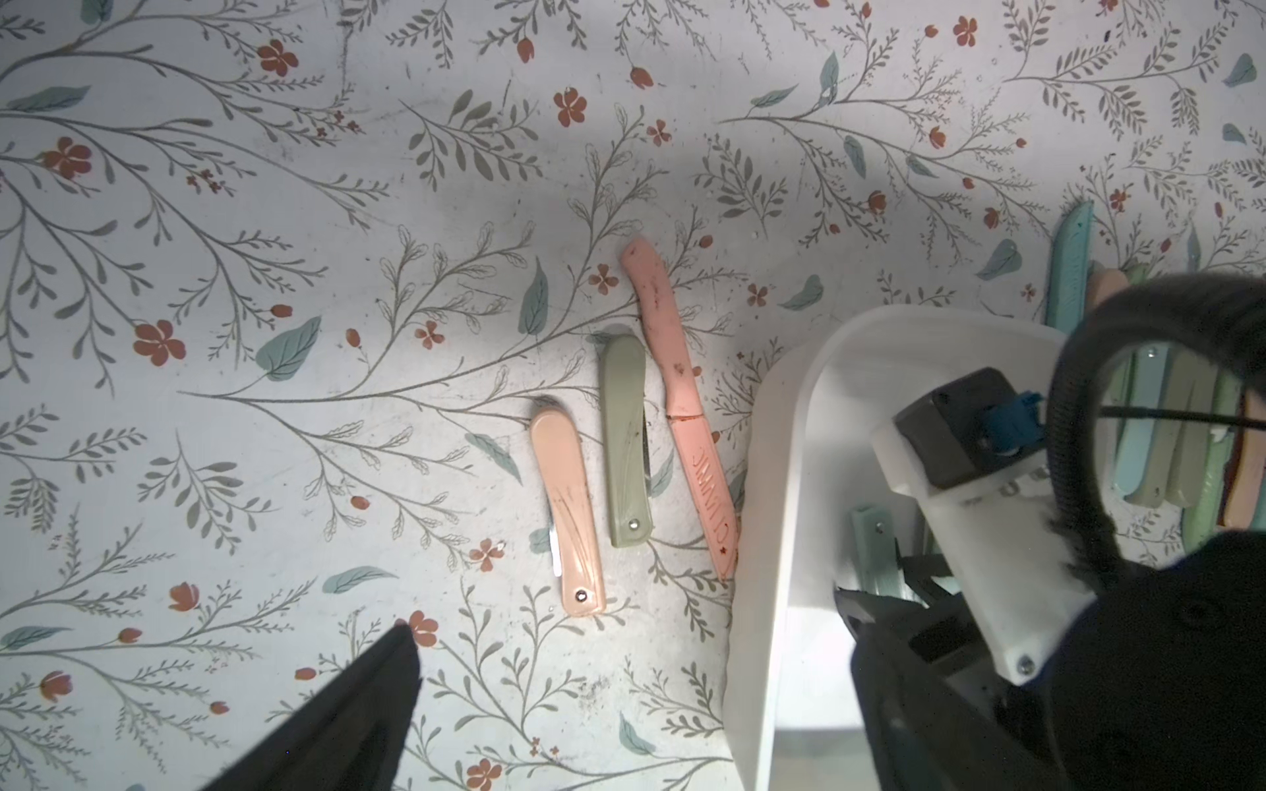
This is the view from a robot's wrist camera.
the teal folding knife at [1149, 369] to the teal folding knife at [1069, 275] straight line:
8.2 cm
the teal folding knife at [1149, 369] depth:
28.2 cm
